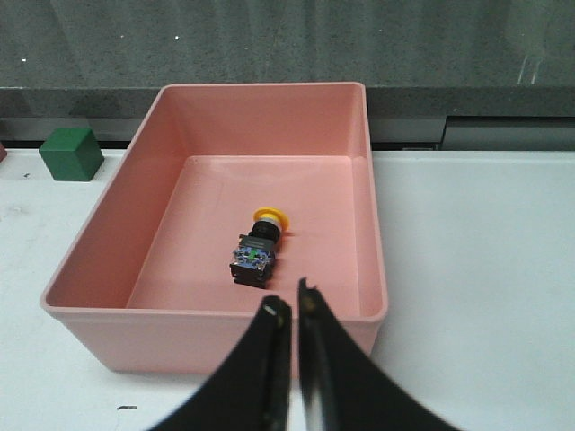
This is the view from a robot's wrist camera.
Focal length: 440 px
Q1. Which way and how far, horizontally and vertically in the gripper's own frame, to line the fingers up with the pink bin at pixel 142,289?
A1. left by 14.3 cm, then down by 15.7 cm

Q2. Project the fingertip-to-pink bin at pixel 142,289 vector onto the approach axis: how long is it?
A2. 27.6 cm

